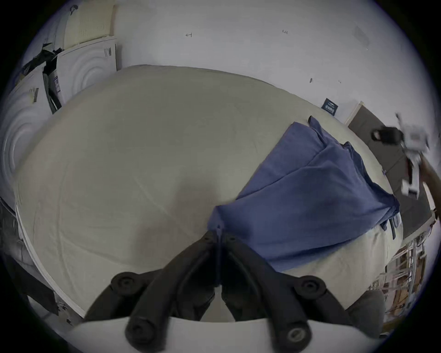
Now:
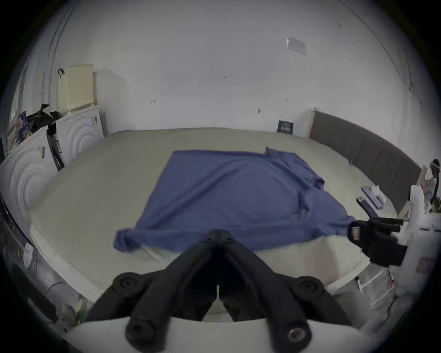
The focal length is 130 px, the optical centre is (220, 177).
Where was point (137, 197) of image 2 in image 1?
[198, 156]
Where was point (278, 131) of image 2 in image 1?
[323, 108]
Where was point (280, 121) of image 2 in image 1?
[327, 99]
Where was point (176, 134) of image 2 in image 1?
[218, 75]
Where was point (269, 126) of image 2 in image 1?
[315, 99]
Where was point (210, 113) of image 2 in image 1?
[259, 64]
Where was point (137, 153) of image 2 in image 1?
[172, 84]
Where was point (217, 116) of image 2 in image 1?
[265, 69]
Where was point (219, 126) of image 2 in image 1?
[265, 81]
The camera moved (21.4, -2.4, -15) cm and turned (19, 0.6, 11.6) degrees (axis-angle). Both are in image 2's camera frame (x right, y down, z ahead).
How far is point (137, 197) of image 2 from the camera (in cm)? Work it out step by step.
Match in image 1: (198, 156)
Lens distortion: too large to triangulate
Depth ≈ 33.5 cm
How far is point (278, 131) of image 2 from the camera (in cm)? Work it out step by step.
Match in image 1: (323, 108)
Lens distortion: too large to triangulate
Depth ≈ 117.7 cm
